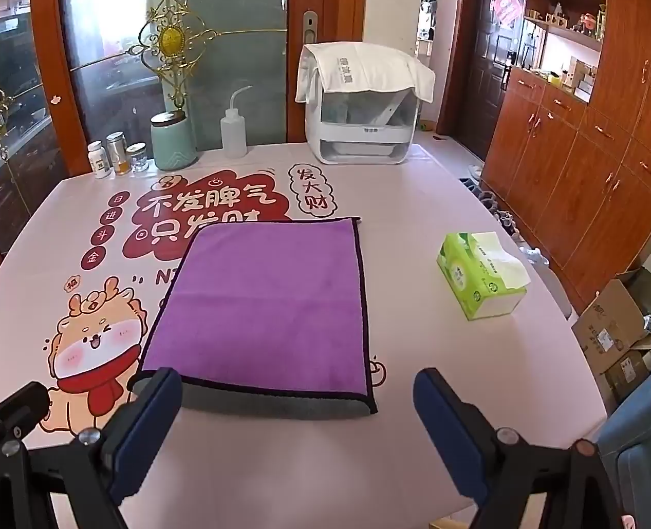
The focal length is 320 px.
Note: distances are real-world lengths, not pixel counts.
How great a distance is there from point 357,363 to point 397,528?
0.212 m

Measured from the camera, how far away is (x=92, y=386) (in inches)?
12.20

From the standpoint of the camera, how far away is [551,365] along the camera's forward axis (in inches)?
15.44

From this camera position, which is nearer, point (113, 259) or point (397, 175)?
point (113, 259)

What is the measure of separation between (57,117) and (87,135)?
0.393ft

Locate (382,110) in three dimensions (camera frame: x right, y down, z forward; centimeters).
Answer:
(14.0, -36.3, 67.1)

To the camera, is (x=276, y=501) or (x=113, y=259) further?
(x=113, y=259)

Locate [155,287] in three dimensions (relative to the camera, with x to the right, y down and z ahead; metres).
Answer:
(-0.266, 0.034, 0.441)

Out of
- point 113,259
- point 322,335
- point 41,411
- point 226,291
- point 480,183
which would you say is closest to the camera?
point 41,411

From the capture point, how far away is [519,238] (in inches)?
73.09

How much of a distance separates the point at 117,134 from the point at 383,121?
677 mm

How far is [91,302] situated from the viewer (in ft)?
1.332

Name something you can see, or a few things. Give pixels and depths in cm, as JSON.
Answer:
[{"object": "folded purple towel", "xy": [268, 309], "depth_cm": 42.7}, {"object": "tissue box", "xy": [481, 278], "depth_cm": 42.0}, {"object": "table", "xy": [424, 339], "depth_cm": 41.8}]

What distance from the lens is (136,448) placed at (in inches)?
2.64

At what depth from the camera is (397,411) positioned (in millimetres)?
341

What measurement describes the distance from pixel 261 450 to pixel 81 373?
0.274m

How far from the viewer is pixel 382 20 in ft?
2.112

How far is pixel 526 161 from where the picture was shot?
68.18 inches
